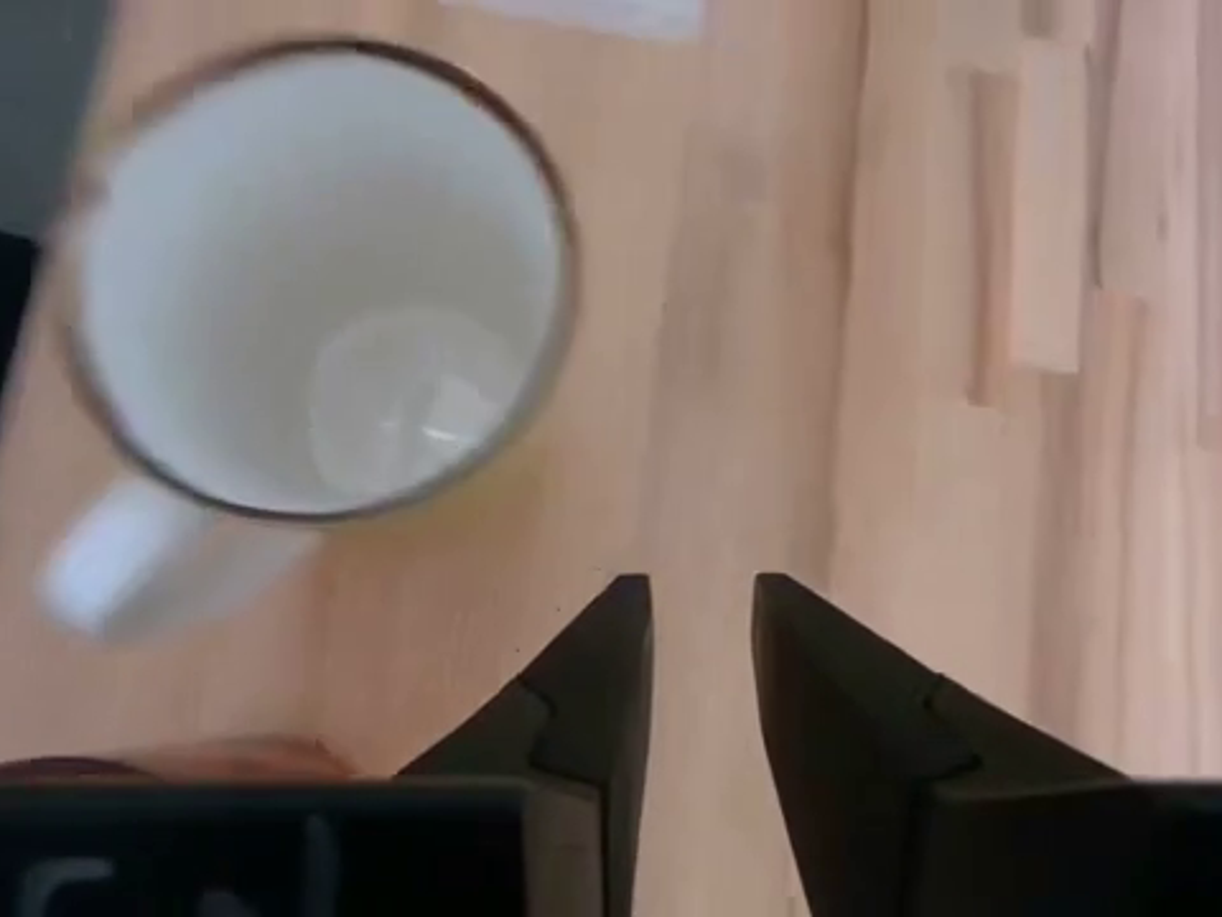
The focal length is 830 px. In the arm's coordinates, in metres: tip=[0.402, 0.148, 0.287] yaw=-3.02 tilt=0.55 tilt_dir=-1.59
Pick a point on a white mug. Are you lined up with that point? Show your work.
White mug: pixel (355, 177)
Where the gripper would land: (603, 611)
Offset right in the picture ≈ -0.068 m
Offset up in the picture ≈ 0.093 m
Picture right, in the arm's axes = (cos(yaw), sin(yaw)) = (cos(-3.02), sin(-3.02)) = (-0.993, -0.121)
Picture up, in the arm's axes = (-sin(yaw), cos(yaw)) = (0.121, -0.993)
Move = offset right × picture right + offset up × picture up = -0.068 × (-0.993, -0.121) + 0.093 × (0.121, -0.993) = (0.079, -0.084) m
Target = tip + move = (0.402, 0.148) + (0.079, -0.084) = (0.481, 0.064) m
Length of the move = √(0.079² + (-0.084)²) = 0.115 m
Lined up (within 0.02 m)? 0.115 ≥ 0.02, so no
